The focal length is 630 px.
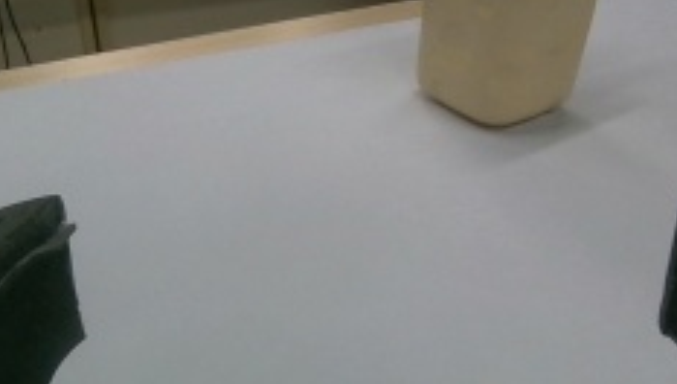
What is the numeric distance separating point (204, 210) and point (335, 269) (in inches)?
2.94

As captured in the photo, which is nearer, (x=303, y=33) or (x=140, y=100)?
(x=140, y=100)

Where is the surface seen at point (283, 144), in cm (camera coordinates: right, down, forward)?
(-3.2, -2.8, 36.5)

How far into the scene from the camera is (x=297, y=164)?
1.141 feet

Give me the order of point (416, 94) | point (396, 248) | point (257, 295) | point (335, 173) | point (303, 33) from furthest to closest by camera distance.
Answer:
1. point (303, 33)
2. point (416, 94)
3. point (335, 173)
4. point (396, 248)
5. point (257, 295)

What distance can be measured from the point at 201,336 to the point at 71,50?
1419 millimetres

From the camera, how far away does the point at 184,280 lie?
0.872 feet

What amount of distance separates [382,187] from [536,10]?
12.8cm

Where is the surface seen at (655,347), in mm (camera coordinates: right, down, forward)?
(123, 60, 252)

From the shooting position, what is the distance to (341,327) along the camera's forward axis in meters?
0.250

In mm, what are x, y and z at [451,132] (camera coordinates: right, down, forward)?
(68, -36, 386)

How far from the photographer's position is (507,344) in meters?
0.248

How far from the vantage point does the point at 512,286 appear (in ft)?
0.908

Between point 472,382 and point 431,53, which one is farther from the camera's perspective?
point 431,53

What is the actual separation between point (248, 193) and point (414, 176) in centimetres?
9.0

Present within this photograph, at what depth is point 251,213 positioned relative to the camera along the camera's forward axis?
308mm

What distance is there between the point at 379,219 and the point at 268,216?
0.054 metres

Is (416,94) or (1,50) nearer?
(416,94)

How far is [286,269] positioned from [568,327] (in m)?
0.118

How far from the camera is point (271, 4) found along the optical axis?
1.753 meters

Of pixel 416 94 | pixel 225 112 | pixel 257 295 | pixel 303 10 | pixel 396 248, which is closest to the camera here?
pixel 257 295

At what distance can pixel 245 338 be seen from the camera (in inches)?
9.53

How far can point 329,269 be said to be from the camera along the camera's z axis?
279mm
